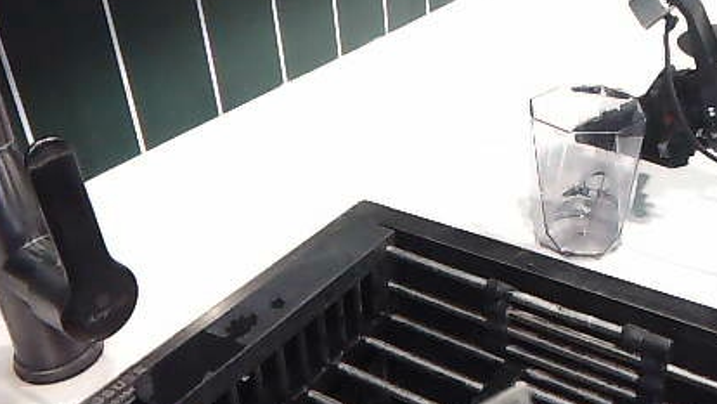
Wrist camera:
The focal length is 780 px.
Can u tell how long the mug at (584, 170) is
a. 68 millimeters
b. 119 millimeters
c. 370 millimeters
d. 210 millimeters
b

For this image, determine the depth of the mug at (584, 170).
a. 132 millimeters
b. 528 millimeters
c. 66 millimeters
d. 264 millimeters
b

Before I do anything, I need to know how wide the mug at (584, 170) is.
a. 144 millimeters
b. 307 millimeters
c. 68 millimeters
d. 32 millimeters
c

From this vantage point, how far off is the black slatted rack at (503, 368)?
a. 549 millimeters
b. 1128 millimeters
a

How far off is the black slatted rack at (503, 368) from the mug at (584, 170)?
a. 149 millimeters
b. 85 millimeters
a

